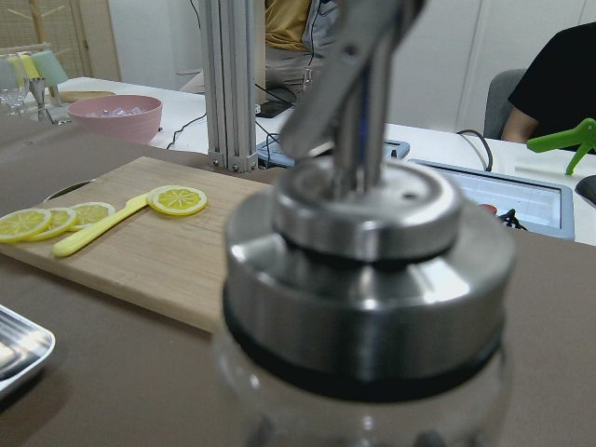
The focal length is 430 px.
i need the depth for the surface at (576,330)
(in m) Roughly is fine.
0.35

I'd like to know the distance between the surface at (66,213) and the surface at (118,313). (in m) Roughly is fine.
0.15

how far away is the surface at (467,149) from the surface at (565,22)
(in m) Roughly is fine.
1.38

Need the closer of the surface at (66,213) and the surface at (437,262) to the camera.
surface at (437,262)

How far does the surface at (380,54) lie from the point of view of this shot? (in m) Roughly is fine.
0.18

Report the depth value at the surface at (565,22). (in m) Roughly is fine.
1.90

